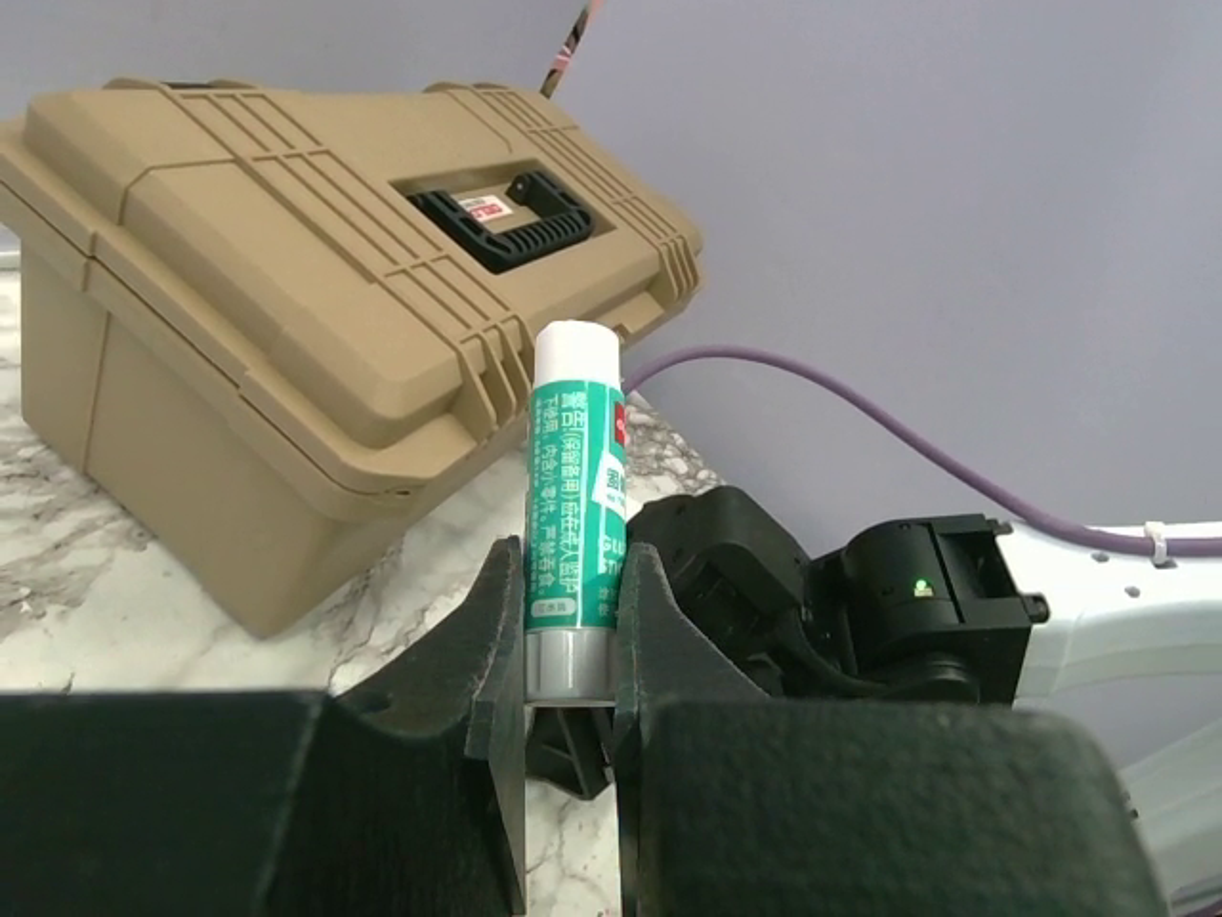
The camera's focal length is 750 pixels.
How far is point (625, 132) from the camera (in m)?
0.80
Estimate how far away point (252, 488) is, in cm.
35.2
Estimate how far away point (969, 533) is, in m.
0.33
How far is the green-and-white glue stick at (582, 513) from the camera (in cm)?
13.5
